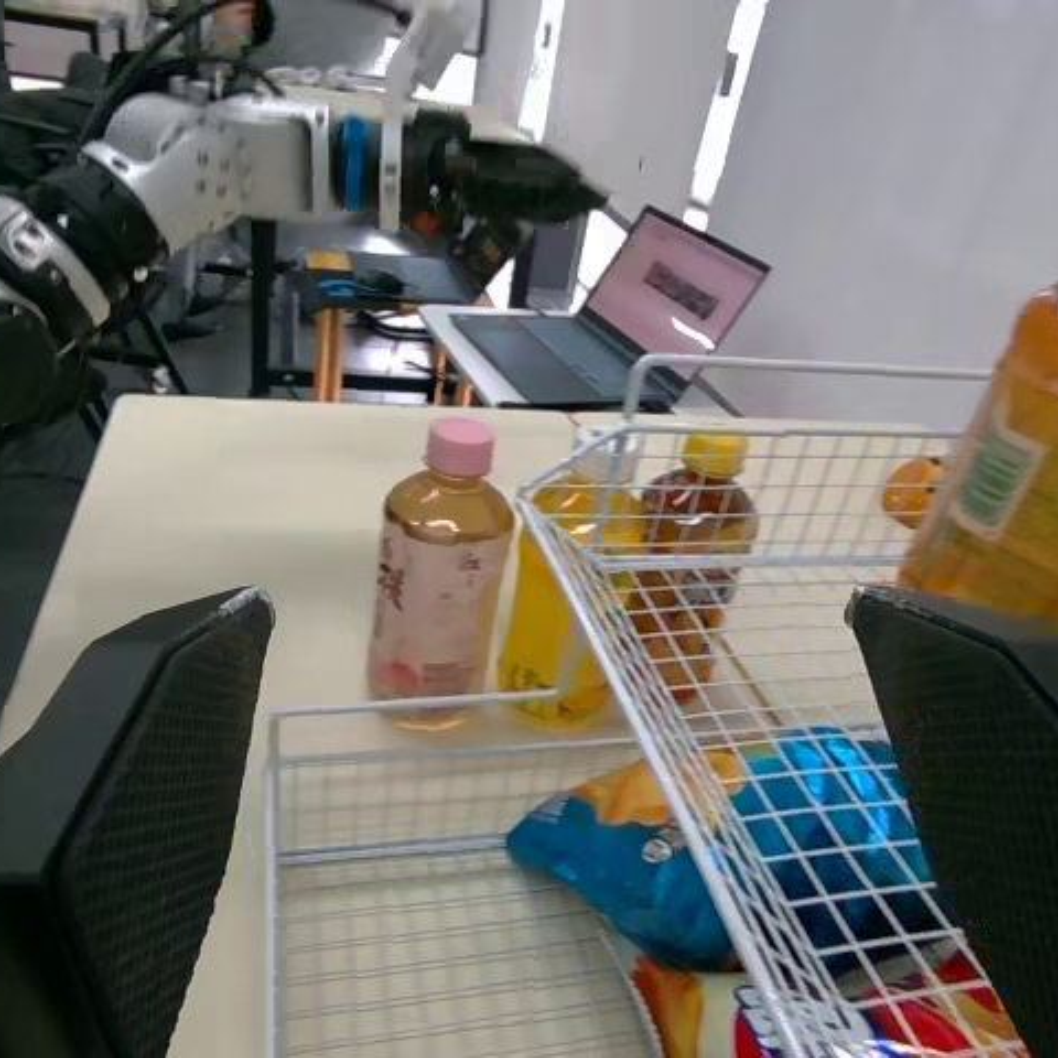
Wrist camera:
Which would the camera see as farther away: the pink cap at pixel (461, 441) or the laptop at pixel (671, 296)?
Probably the laptop.
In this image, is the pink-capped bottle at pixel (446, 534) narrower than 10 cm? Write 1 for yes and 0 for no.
1
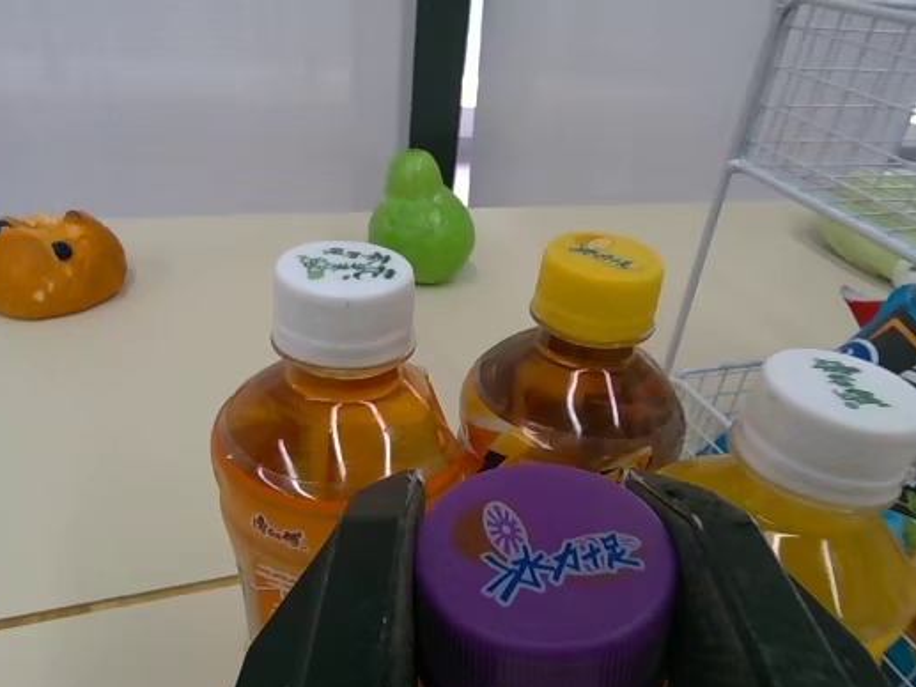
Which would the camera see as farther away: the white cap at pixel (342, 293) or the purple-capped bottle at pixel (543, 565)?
Probably the white cap.
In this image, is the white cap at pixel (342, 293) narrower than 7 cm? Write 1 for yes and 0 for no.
1
